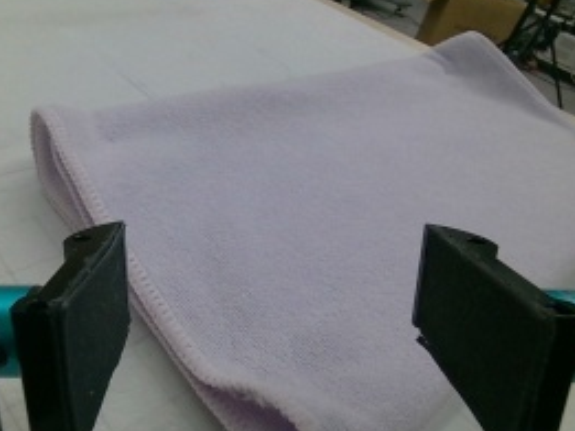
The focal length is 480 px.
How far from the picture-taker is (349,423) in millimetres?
108

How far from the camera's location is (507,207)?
271 millimetres

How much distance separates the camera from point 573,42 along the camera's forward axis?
295.9cm

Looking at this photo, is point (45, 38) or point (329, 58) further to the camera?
point (329, 58)

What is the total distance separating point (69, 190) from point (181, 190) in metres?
0.04

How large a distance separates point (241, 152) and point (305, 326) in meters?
0.10

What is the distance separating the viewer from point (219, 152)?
225 mm

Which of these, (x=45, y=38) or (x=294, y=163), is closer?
(x=294, y=163)

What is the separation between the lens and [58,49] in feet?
0.99

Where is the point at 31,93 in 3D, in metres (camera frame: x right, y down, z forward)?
(-0.141, -0.068, 0.250)

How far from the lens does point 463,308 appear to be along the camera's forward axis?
0.09 metres

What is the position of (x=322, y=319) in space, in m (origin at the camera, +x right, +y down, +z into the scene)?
(0.012, 0.037, 0.171)

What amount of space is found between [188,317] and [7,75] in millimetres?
201

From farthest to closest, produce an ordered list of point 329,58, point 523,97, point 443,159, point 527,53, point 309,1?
point 527,53 → point 309,1 → point 329,58 → point 523,97 → point 443,159

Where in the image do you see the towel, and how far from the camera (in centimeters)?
(333, 242), 20.5 centimeters

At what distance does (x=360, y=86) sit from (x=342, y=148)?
0.245 feet

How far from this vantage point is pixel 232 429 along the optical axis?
127mm

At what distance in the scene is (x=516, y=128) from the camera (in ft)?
1.17
